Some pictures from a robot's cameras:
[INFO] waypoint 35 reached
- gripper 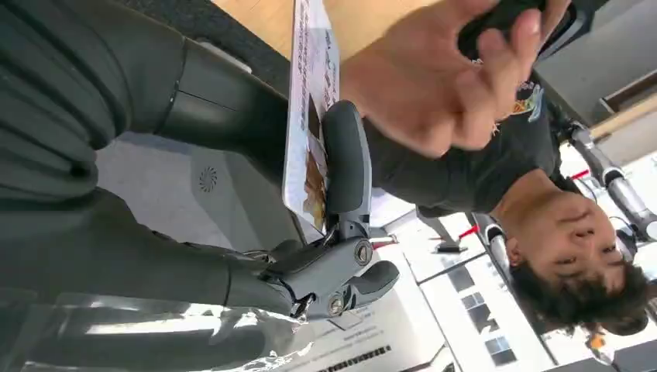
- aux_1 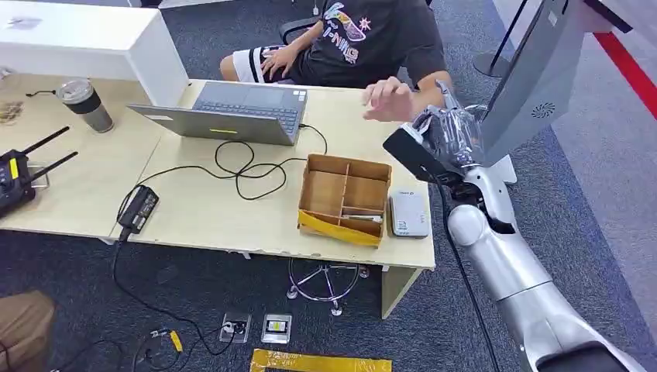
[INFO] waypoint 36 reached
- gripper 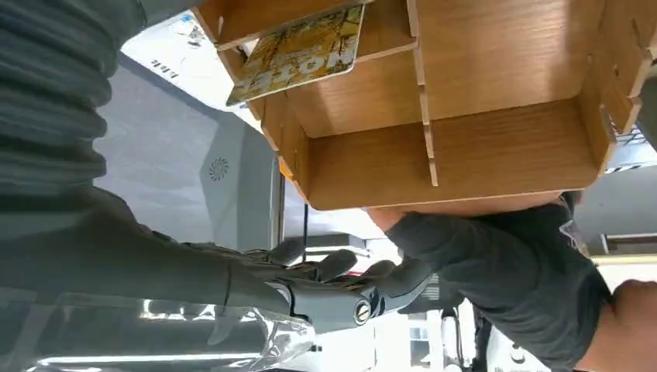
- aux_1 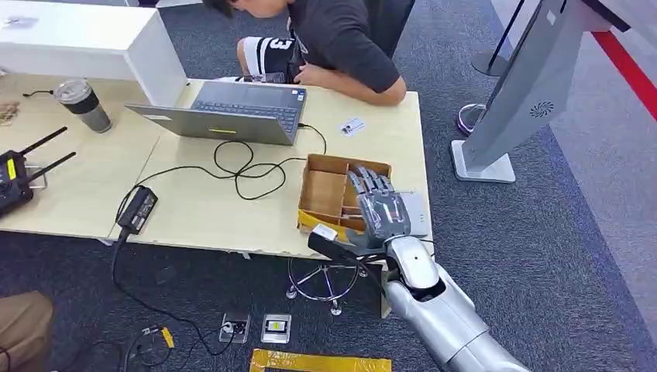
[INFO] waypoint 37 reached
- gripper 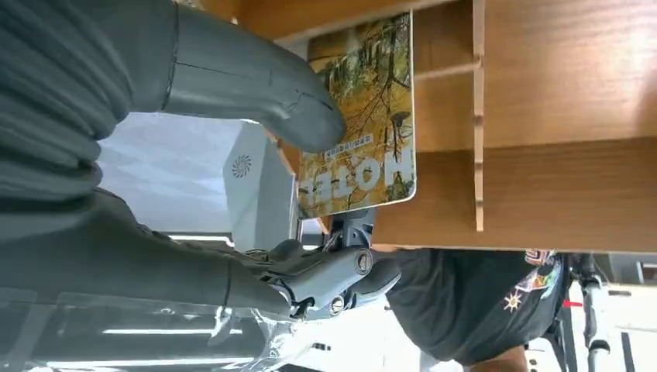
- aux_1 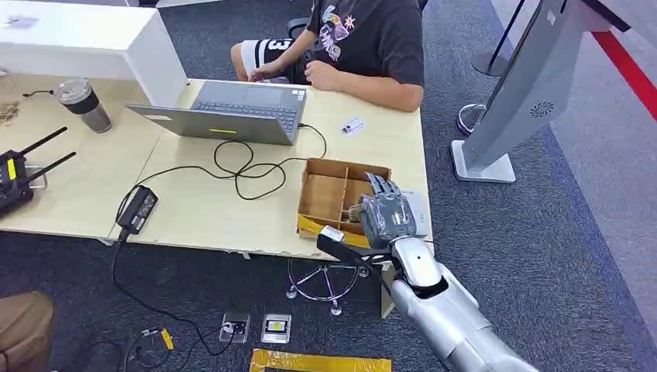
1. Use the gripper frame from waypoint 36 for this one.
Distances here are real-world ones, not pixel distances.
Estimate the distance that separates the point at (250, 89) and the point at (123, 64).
152 cm
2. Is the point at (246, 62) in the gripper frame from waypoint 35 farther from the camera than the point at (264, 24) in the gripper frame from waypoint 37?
yes
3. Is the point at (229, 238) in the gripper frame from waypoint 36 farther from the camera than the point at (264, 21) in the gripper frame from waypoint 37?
yes
